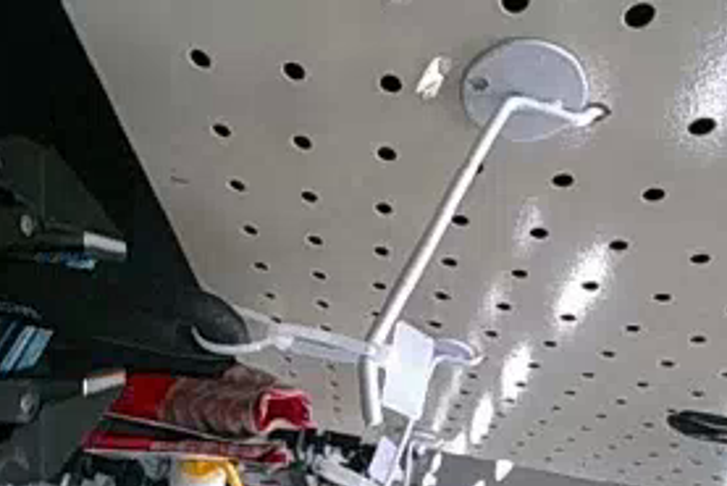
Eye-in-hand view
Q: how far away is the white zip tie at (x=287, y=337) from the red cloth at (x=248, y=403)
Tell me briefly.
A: My estimate is 13.1 cm.
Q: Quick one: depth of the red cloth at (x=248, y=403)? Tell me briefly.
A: The depth is 24.4 cm.
